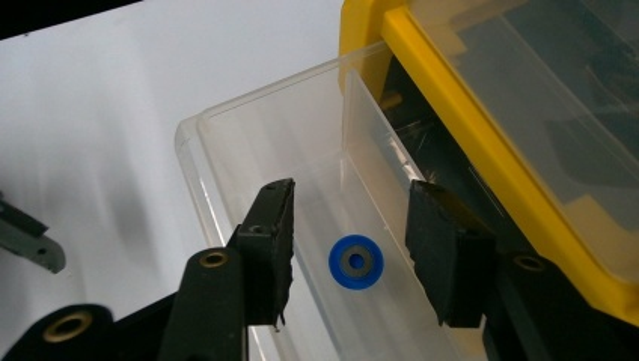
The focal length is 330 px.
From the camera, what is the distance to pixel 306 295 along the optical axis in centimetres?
20.1

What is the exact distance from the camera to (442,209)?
78 mm

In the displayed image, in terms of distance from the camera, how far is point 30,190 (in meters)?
0.23

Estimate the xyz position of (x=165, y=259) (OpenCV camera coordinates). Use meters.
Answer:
(-0.099, 0.051, 0.211)

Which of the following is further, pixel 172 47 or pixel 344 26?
pixel 172 47

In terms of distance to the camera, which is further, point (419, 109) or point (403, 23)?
point (419, 109)

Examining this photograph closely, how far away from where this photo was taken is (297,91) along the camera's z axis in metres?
0.14

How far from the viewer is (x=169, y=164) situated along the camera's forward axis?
0.24m

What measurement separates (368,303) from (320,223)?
58 mm

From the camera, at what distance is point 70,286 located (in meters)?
0.20

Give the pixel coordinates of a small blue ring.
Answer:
[356,263]

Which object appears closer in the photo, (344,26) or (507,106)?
(507,106)

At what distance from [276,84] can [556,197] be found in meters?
0.11

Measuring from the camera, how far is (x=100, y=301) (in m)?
0.20

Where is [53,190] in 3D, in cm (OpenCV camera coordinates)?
(-18.9, 0.7, 23.1)

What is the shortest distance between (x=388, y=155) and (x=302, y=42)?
0.18 meters

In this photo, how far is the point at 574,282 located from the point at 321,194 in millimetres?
154

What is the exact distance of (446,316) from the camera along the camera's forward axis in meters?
0.07
